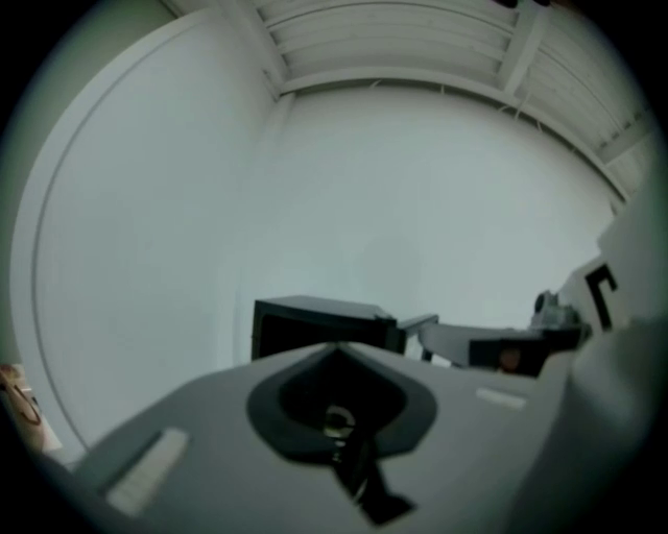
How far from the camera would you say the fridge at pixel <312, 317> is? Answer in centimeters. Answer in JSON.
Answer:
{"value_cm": 36.6}
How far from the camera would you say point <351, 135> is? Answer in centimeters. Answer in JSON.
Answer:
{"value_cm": 80.5}
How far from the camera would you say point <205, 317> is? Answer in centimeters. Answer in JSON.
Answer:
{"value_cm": 69.1}
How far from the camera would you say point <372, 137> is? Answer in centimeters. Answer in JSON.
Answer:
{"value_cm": 77.8}
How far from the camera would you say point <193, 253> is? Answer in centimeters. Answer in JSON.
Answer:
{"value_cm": 61.2}
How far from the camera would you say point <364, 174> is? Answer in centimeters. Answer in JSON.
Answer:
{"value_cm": 75.9}
